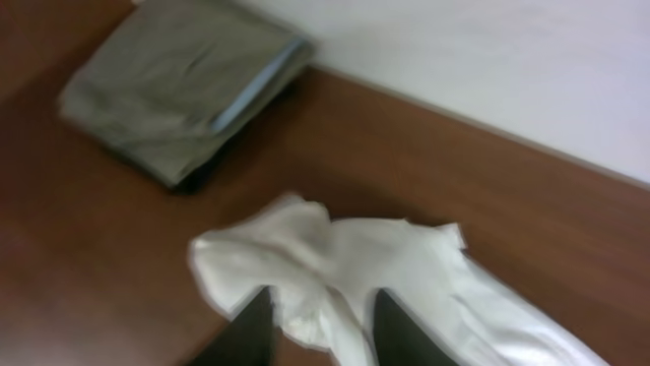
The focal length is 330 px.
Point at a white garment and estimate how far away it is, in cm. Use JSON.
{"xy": [323, 259], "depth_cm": 34.5}
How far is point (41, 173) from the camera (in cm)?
47.0
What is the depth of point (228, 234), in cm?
37.7
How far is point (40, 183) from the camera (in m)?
0.460
